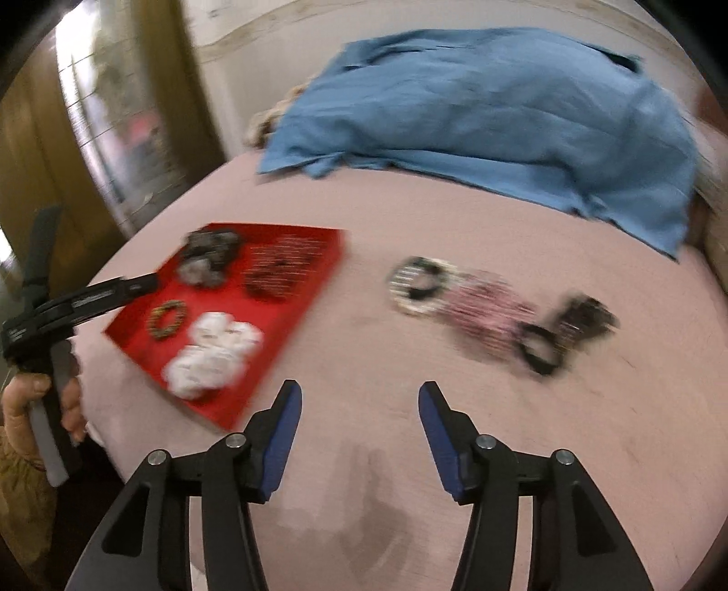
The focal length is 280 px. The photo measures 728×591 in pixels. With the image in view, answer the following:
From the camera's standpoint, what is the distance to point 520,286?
26.3 centimetres

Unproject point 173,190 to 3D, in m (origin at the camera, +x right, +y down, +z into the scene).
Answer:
(-0.769, -0.510, 0.884)

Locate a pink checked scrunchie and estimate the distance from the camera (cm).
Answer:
[487,309], 21.3 cm

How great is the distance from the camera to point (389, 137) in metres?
0.477

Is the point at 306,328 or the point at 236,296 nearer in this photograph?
the point at 306,328

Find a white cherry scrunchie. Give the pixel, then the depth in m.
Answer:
[214, 355], 0.181 m

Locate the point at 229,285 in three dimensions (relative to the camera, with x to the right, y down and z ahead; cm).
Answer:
(-15.7, -3.4, 31.2)

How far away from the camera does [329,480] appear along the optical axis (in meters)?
0.165

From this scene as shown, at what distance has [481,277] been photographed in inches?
9.69

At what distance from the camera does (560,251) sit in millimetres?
291

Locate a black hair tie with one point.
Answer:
(542, 350)

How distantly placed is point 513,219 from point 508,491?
15.35 inches

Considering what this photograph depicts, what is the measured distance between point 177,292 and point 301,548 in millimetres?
332

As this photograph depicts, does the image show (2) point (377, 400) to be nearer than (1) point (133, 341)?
Yes

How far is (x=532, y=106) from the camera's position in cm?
31.1

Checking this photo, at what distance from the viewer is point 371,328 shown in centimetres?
25.2

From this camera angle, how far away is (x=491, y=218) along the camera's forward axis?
35.0 cm

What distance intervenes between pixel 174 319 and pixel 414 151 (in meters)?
0.512

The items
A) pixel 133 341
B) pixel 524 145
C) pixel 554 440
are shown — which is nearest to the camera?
pixel 554 440

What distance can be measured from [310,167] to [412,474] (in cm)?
56.4

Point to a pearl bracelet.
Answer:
(419,284)
